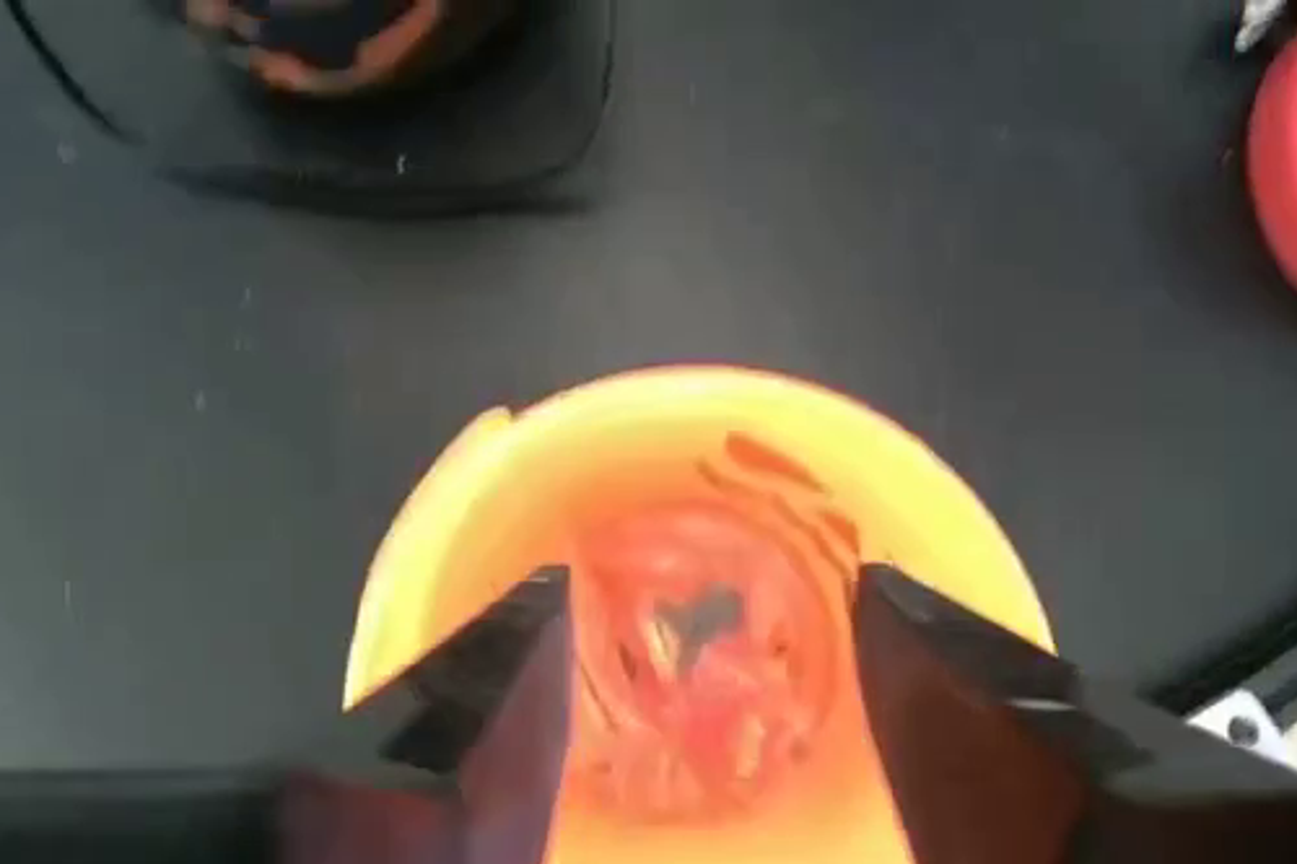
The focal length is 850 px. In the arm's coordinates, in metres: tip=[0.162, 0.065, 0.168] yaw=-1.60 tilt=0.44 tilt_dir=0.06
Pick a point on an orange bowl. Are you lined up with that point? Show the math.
Orange bowl: pixel (696, 636)
Where the gripper would land: (694, 557)
Gap right in the picture ≈ 0.002 m
Gap up in the picture ≈ -0.025 m
Picture right, in the arm's axes = (cos(yaw), sin(yaw)) = (cos(-1.60), sin(-1.60)) = (-0.029, -1.000)
Picture up, in the arm's axes = (-sin(yaw), cos(yaw)) = (1.000, -0.029)
Move = gap right × picture right + gap up × picture up = 0.002 × (-0.029, -1.000) + (-0.025) × (1.000, -0.029) = (-0.025, -0.001) m
Goal = tip + move = (0.162, 0.065) + (-0.025, -0.001) = (0.137, 0.064) m
Distance to move = √((-0.025)² + (-0.001)²) = 0.025 m
Lined up (within 0.02 m)? 0.025 ≥ 0.02, so no
